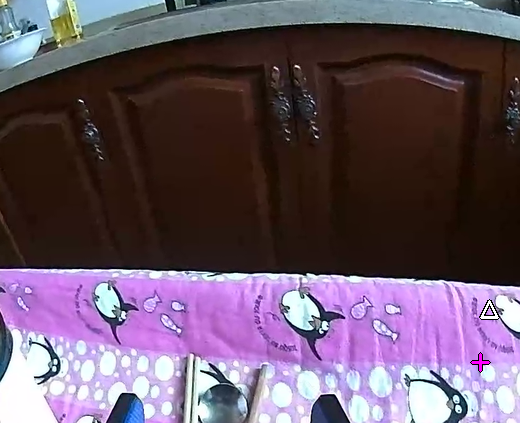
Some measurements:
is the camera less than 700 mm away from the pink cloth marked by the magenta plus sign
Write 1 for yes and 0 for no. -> 1
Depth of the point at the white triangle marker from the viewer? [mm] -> 304 mm
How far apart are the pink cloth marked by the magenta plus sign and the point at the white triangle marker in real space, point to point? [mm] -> 48 mm
